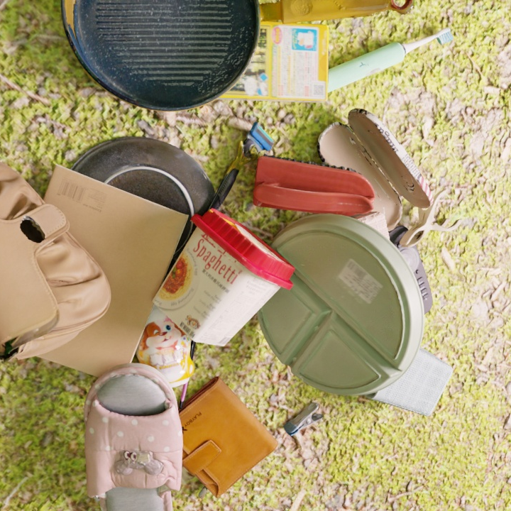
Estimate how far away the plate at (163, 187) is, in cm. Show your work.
Endpoints: (87, 149), (182, 249)
Physical span ≈ 15.8 cm
Span in the image = √((182 − 87)² + (249 − 149)²) = 138 px
Focal length ≈ 650 px
Distance from the camera = focal length × physical span / span in the image = 650 × 15.8 / 138 = 74.4 cm
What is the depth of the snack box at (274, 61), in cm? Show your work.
Endpoints: (220, 96), (326, 96)
Physical span ≈ 12.2 cm
Span in the image = 326 − 220 = 106 px
Distance from the camera = focal length × physical span / span in the image = 650 × 12.2 / 106 = 74.8 cm
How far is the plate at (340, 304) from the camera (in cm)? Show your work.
Endpoints: (338, 214), (339, 395)
Physical span ≈ 21.6 cm
Span in the image = √((339 − 338)² + (395 − 214)²) = 181 px
Distance from the camera = focal length × physical span / span in the image = 650 × 21.6 / 181 = 77.6 cm
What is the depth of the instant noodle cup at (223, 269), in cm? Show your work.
Endpoints: (255, 235), (177, 327)
Physical span ≈ 13.6 cm
Span in the image = √((255 − 177)² + (327 − 235)²) = 121 px
Distance from the camera = focal length × physical span / span in the image = 650 × 13.6 / 121 = 73.1 cm
